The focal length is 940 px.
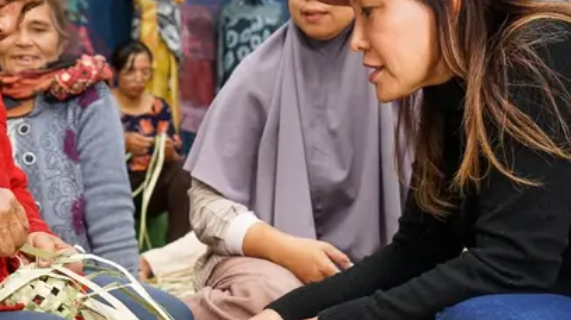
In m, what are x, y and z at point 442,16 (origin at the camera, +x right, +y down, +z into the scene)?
(0.23, -0.22, 1.42)

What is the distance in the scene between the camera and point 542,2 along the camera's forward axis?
1.45 metres

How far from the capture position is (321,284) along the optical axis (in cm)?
163

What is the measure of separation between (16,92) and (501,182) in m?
1.50

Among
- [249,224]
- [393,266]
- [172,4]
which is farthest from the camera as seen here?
[172,4]

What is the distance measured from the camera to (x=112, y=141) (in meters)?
2.47

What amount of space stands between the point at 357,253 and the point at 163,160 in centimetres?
203

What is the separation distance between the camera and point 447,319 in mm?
1340

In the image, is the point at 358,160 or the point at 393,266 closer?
the point at 393,266

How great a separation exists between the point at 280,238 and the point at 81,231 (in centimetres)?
61

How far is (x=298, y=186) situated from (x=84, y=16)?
3.34 m

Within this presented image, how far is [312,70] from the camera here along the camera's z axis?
240cm

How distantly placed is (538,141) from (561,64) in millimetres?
119

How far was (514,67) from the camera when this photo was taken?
1.35 m

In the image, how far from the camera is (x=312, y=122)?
7.78 ft

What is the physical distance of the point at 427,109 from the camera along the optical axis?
1.60 meters

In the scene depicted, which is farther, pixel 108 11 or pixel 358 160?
pixel 108 11

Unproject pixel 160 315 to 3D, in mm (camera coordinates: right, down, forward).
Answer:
(-200, 248, 1501)

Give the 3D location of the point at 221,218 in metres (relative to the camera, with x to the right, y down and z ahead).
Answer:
(-0.15, 0.14, 2.28)

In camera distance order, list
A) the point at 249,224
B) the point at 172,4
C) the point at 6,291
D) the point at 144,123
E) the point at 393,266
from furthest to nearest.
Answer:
the point at 172,4 → the point at 144,123 → the point at 249,224 → the point at 393,266 → the point at 6,291

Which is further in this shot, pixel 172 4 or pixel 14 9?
pixel 172 4

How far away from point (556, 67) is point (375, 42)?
10.6 inches

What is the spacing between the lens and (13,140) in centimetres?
241
